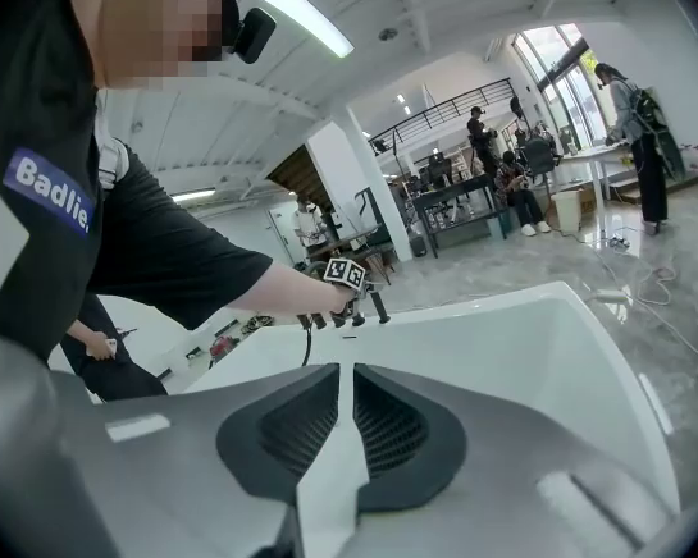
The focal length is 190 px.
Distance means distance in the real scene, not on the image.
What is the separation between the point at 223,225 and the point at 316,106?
3.21 m

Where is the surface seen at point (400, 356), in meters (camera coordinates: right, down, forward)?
(0.160, 0.243, 0.574)

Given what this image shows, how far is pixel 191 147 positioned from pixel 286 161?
2.02 meters

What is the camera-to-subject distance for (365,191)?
10.599 feet

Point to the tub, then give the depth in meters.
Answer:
(516,343), 0.377 meters

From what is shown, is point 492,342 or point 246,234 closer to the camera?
point 492,342

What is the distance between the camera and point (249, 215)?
4334 millimetres

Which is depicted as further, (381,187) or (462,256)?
(381,187)

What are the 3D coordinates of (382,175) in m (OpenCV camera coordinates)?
(0.504, -1.547, 2.651)

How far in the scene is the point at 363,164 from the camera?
266.3cm

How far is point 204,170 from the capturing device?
2.47 metres

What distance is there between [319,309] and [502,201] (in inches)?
116.86

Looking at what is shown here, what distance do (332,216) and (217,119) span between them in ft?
9.55

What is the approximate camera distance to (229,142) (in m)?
2.32

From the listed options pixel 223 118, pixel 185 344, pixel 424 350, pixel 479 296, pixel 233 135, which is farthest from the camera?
pixel 185 344

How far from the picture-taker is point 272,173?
12.469 ft

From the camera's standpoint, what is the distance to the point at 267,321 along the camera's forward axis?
307.1 cm

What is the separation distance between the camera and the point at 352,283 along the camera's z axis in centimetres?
50.7
